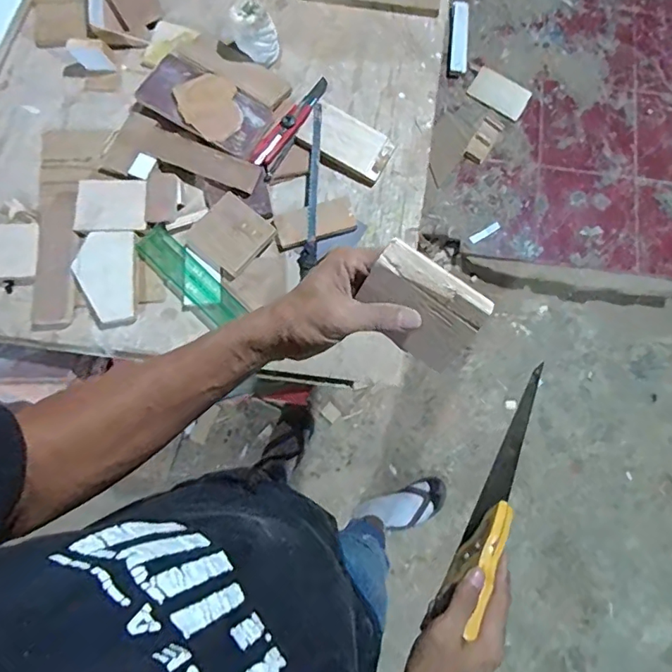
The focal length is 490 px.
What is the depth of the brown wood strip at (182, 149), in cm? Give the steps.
Opposite edges: (106, 149), (262, 175)
Actual size ≈ 24.4 cm
Apparent size = √((262 − 106)² + (175 − 149)²) = 158 px
Distance from the camera = focal length × actual size ÷ apparent size = 490 × 24.4 ÷ 158 = 75.7 cm
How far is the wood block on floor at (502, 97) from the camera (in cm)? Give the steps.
Opposite edges: (473, 78), (525, 109)
Actual size ≈ 18.7 cm
Apparent size = √((525 − 473)² + (109 − 78)²) = 61 px
Distance from the camera = focal length × actual size ÷ apparent size = 490 × 18.7 ÷ 61 = 150.2 cm
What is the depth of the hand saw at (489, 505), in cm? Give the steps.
Opposite edges: (539, 365), (422, 629)
Actual size ≈ 35.9 cm
Apparent size = √((539 − 422)² + (629 − 365)²) = 289 px
Distance from the camera = focal length × actual size ÷ apparent size = 490 × 35.9 ÷ 289 = 60.9 cm
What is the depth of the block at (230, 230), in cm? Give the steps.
Opposite edges: (204, 261), (255, 211)
Actual size ≈ 10.6 cm
Apparent size = √((255 − 204)² + (261 − 211)²) = 71 px
Distance from the camera = focal length × actual size ÷ apparent size = 490 × 10.6 ÷ 71 = 73.2 cm
